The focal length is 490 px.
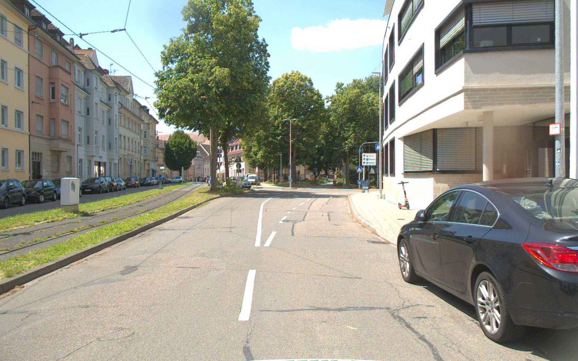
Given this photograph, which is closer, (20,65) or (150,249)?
(150,249)

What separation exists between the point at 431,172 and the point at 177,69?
27086 mm

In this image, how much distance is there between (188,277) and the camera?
25.4 feet

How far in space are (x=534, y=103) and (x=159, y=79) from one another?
113ft

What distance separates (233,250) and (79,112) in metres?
50.8

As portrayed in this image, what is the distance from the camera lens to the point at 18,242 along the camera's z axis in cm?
1224

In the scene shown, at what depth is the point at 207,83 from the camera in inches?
1584

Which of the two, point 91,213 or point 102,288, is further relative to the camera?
point 91,213

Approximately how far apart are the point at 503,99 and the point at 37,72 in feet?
131

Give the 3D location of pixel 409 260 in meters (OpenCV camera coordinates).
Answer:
(1.84, 1.16, 7.51)

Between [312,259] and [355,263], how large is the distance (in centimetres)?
86

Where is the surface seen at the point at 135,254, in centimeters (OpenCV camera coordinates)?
(-328, 150, 1058)

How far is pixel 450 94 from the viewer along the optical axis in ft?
51.3

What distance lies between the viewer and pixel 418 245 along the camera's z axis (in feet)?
22.6

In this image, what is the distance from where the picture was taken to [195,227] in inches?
643

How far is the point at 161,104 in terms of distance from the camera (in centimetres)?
4209

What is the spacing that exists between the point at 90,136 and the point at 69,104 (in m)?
9.93

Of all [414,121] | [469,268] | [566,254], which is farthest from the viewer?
[414,121]

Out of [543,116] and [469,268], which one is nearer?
[469,268]

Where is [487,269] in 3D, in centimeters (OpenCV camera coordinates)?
(210, 90, 520)

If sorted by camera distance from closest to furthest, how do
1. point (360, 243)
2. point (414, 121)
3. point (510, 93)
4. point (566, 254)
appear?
point (566, 254) < point (360, 243) < point (510, 93) < point (414, 121)

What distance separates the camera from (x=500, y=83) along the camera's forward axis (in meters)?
14.4

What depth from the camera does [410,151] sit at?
24056mm
